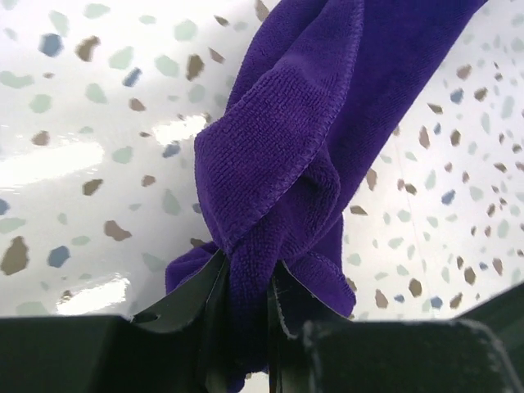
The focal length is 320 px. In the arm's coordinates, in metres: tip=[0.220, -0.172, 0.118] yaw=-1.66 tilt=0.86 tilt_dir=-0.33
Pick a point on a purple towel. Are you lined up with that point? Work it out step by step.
Purple towel: at (273, 145)
Going straight down, the gripper lands at: (217, 227)
Gap right in the picture ≈ 0.000 m
Gap up in the picture ≈ 0.044 m
Picture right, in the arm's axes = (cos(yaw), sin(yaw)) = (cos(-1.66), sin(-1.66)) = (-0.089, -0.996)
Picture up, in the arm's axes = (-sin(yaw), cos(yaw)) = (0.996, -0.089)
Move = gap right × picture right + gap up × picture up = 0.000 × (-0.089, -0.996) + 0.044 × (0.996, -0.089) = (0.044, -0.004) m
Goal = tip + move = (0.220, -0.172) + (0.044, -0.004) = (0.264, -0.176) m
Length of the move = √(0.044² + (-0.004)²) = 0.044 m
Lined up (within 0.02 m)? 0.044 ≥ 0.02, so no
